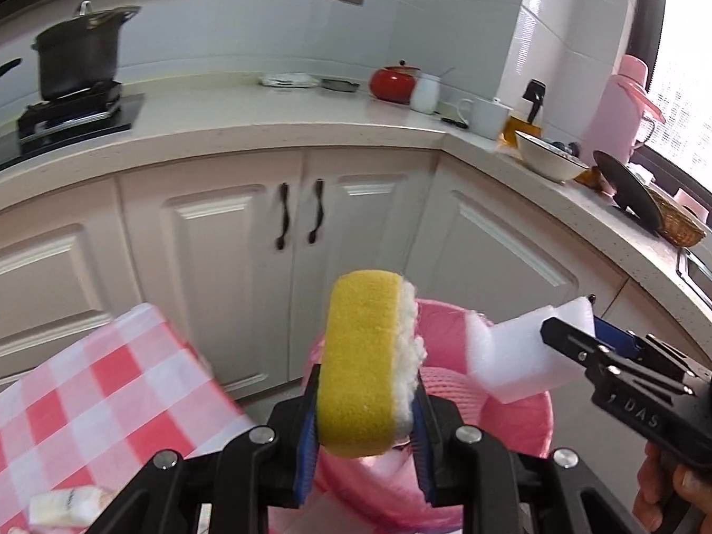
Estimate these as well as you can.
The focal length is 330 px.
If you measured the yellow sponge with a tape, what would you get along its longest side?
about 0.066 m
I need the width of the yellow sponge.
about 0.033 m
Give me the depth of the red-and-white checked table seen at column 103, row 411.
about 0.242 m
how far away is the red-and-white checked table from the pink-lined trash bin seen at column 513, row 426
about 0.452 m
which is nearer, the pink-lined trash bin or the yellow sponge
the yellow sponge
